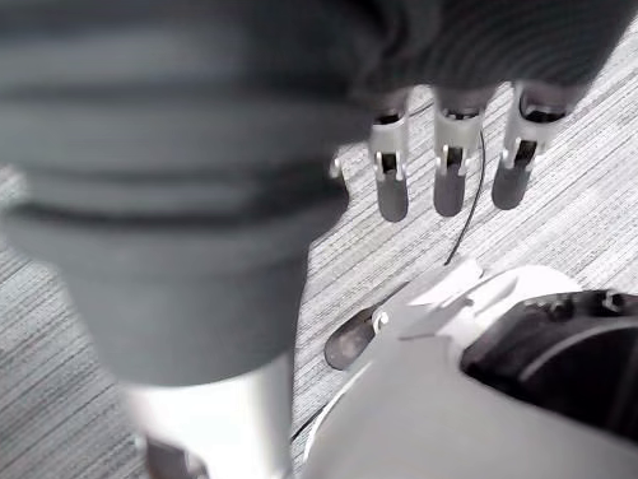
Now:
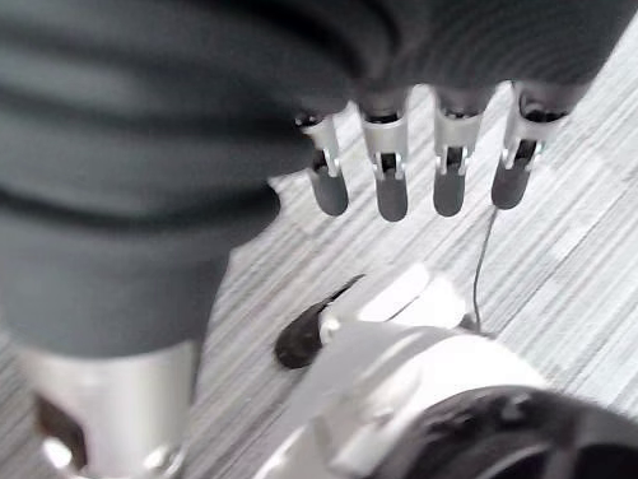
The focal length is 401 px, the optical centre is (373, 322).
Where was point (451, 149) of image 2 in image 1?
on the gripper
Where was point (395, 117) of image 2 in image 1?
on the gripper
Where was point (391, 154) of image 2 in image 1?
on the gripper
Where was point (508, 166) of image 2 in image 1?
on the gripper
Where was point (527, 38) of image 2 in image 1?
on the gripper
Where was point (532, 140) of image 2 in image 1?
on the gripper
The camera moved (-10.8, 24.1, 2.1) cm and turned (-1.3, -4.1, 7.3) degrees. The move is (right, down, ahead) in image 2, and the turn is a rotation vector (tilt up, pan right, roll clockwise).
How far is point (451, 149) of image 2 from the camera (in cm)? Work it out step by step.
Same point in image 1: it moves with the camera, so can't triangulate
Depth: about 15.3 cm
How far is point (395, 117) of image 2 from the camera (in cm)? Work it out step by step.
Same point in image 1: it moves with the camera, so can't triangulate
Depth: about 13.5 cm
